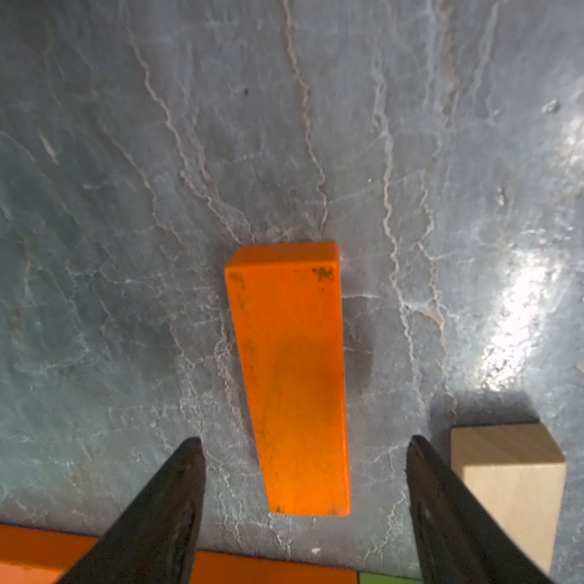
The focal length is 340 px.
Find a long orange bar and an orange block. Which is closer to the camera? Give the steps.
Long orange bar: pixel (8, 555), depth ≈ 15.5 cm
Orange block: pixel (283, 280), depth ≈ 8.7 cm
Comparison: 8.7 < 15.5
Closer to the camera: orange block
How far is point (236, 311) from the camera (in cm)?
9.1
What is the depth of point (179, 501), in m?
0.077
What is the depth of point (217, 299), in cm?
10.7
